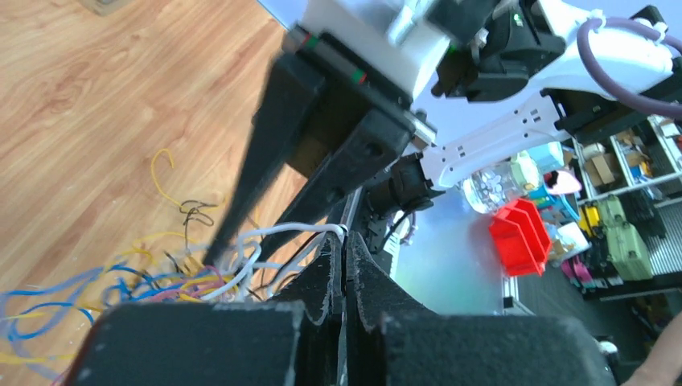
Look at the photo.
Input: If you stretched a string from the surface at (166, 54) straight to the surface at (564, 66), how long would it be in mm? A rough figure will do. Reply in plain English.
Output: The actual distance between the surface at (166, 54) and the surface at (564, 66) is close to 487 mm.
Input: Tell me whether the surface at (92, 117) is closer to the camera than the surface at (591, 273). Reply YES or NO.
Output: YES
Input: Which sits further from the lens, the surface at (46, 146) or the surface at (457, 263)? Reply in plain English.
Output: Between the surface at (457, 263) and the surface at (46, 146), the greater distance from the camera belongs to the surface at (457, 263).
